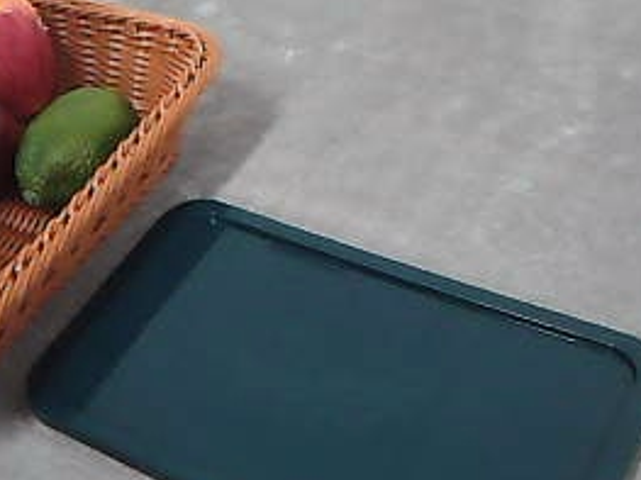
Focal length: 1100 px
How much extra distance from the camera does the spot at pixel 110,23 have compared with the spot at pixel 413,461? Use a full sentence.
The depth of the spot at pixel 110,23 exceeds that of the spot at pixel 413,461 by 153 millimetres.
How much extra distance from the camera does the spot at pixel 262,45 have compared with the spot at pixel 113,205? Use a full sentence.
The depth of the spot at pixel 262,45 exceeds that of the spot at pixel 113,205 by 138 millimetres.
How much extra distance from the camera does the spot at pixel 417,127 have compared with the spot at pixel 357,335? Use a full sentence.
The depth of the spot at pixel 417,127 exceeds that of the spot at pixel 357,335 by 112 millimetres.
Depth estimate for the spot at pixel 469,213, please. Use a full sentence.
The z-distance from the camera to the spot at pixel 469,213 is 596 millimetres.
